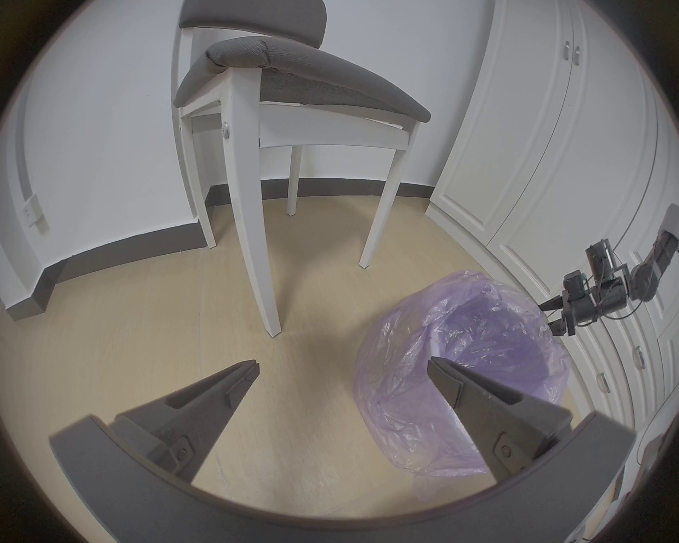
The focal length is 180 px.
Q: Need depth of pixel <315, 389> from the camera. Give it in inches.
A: The depth is 12.3 inches.
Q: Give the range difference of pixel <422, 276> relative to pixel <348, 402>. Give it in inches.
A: 11.3 inches farther.
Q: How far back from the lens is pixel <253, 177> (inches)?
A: 5.8 inches from the camera.
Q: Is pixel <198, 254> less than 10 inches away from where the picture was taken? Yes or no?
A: no
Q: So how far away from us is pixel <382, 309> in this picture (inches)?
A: Approximately 18.6 inches.
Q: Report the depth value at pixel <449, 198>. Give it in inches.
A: 31.4 inches, roughly.
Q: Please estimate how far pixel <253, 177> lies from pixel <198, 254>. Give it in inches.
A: Roughly 19.3 inches in a straight line.
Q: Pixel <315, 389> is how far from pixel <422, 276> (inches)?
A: About 18.8 inches apart.
